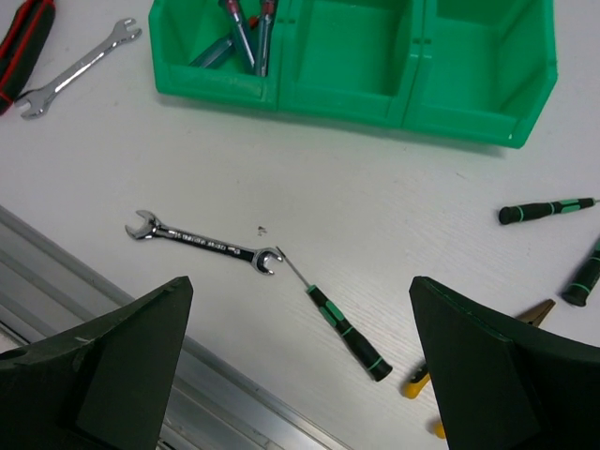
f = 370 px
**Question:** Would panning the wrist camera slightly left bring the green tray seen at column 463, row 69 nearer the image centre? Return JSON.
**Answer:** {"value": "no"}

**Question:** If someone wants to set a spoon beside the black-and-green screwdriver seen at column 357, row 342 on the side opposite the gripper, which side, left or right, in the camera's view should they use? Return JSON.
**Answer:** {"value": "right"}

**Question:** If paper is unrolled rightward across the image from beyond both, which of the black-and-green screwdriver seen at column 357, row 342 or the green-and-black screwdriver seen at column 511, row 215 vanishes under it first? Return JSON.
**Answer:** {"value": "the black-and-green screwdriver"}

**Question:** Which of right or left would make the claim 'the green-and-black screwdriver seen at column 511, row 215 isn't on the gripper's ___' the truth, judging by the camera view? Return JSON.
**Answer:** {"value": "left"}

